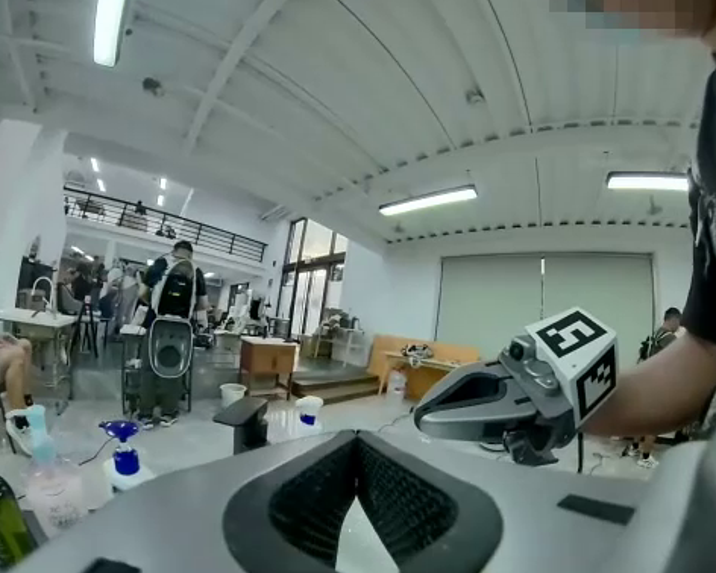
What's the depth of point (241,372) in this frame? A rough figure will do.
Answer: 2.5m
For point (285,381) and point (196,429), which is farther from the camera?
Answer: point (285,381)
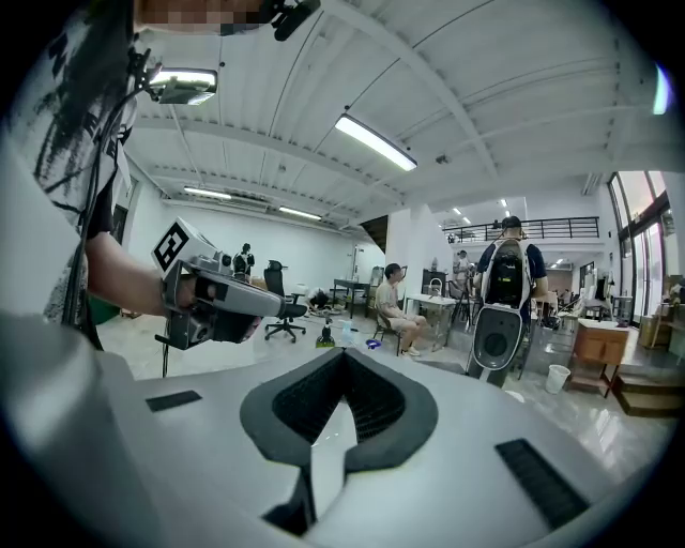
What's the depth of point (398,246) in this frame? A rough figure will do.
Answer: 3.5m
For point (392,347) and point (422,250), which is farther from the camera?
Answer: point (422,250)
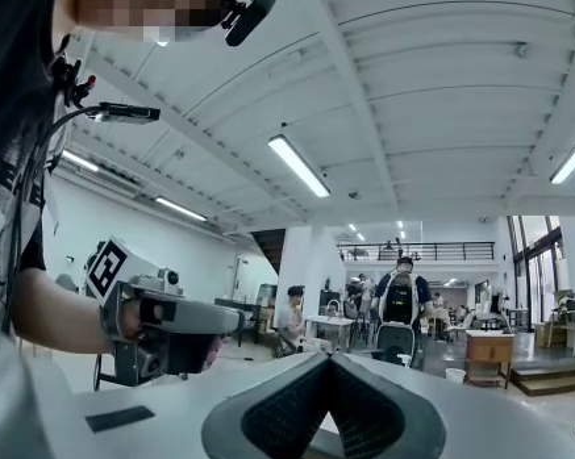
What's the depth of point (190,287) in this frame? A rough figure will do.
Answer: 5.2m
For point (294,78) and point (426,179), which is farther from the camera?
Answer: point (426,179)
